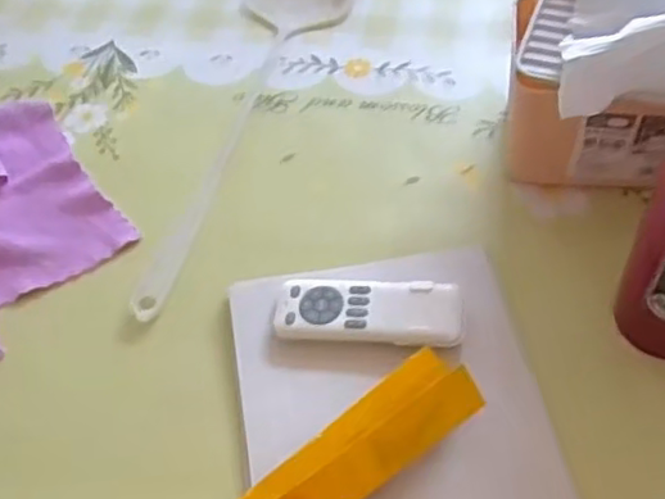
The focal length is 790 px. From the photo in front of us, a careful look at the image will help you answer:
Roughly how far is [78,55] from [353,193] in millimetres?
331

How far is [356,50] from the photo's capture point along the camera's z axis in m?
0.733

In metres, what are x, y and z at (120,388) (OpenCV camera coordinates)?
(-0.143, 0.094, 0.537)

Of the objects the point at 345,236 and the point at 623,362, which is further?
the point at 345,236

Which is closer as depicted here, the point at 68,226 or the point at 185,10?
the point at 68,226

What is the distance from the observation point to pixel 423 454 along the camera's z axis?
0.459 meters

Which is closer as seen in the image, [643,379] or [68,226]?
[643,379]

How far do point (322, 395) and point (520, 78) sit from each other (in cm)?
25.8

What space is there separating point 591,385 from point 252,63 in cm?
42.6

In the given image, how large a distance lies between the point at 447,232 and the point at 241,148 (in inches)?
7.72

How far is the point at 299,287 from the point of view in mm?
551

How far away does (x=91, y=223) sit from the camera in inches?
24.84

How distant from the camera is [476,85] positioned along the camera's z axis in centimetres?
68.8

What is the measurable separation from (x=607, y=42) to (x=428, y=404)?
24.6 centimetres

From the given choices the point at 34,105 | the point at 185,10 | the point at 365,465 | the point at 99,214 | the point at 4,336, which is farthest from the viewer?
the point at 185,10

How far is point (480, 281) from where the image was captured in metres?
0.549

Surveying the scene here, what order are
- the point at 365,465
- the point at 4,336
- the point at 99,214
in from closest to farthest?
the point at 365,465
the point at 4,336
the point at 99,214

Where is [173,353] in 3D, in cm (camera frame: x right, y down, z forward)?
(-10.9, 7.2, 54.7)

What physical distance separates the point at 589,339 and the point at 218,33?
46.6cm

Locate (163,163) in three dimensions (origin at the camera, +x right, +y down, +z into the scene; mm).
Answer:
(-141, -72, 668)

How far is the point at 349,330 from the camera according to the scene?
52.4 centimetres

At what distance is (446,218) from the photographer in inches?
23.54

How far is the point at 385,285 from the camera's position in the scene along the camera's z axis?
1.795 ft
